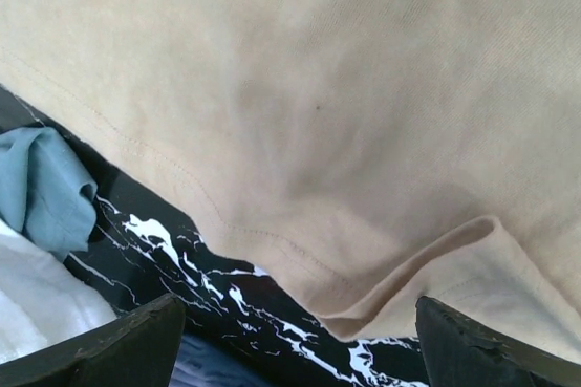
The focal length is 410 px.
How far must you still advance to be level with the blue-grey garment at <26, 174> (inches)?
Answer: 4.3in
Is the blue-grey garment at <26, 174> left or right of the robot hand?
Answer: left
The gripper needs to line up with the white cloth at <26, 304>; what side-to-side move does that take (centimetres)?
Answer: left 15.6cm
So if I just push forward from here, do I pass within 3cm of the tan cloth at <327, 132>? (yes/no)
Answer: no
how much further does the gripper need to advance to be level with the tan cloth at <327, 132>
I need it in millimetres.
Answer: 39mm
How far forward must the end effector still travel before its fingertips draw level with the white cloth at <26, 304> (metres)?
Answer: 0.043m
